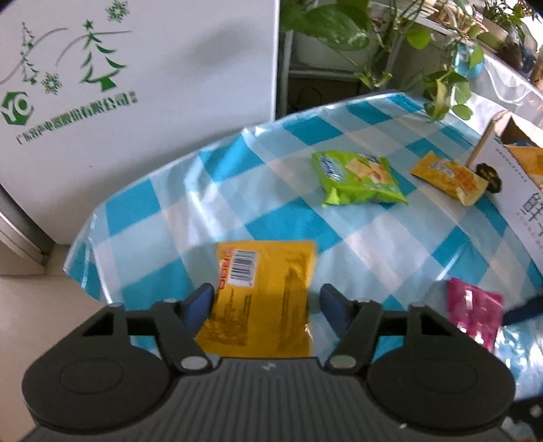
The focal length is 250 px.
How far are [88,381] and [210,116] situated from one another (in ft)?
0.906

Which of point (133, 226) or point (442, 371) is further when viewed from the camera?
point (133, 226)

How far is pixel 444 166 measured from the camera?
0.739ft

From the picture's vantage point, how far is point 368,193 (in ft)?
0.649

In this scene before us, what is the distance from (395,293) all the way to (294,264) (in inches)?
3.13

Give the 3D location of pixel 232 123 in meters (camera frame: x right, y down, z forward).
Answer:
(-0.042, -0.122, 0.275)

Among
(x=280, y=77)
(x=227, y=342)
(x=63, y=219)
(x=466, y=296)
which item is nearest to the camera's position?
(x=227, y=342)

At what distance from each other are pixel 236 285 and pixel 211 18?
0.226m

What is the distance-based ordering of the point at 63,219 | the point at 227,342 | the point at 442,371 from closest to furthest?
1. the point at 442,371
2. the point at 227,342
3. the point at 63,219

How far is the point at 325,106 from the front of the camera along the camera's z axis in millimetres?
311

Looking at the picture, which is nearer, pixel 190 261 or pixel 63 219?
pixel 190 261

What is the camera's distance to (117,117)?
0.236 meters

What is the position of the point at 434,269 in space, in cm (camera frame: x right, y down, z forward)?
(13.3, 3.3, 16.9)

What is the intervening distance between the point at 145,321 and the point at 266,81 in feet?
0.809

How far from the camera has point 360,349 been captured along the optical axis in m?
0.063

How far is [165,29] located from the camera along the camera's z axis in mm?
165

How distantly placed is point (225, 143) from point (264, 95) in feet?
0.227

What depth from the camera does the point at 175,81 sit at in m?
0.216

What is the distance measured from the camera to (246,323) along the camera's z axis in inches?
4.90

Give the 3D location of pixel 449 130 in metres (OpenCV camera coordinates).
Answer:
(0.290, -0.157, 0.306)

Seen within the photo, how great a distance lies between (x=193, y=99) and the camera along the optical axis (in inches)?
9.41

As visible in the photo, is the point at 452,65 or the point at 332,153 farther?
the point at 452,65

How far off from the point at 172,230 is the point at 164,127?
0.146 m
